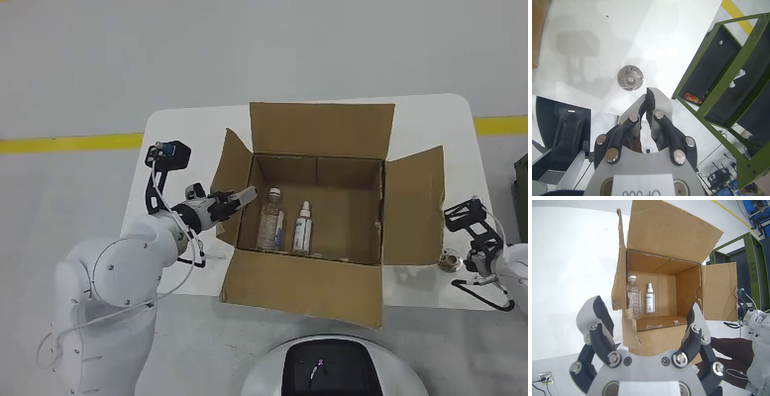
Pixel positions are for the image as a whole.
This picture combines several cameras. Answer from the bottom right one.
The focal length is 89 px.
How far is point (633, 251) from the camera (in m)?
0.263
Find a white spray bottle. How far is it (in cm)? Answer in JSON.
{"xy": [650, 299], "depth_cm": 40.2}
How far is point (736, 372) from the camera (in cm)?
52.7
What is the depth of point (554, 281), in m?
0.300
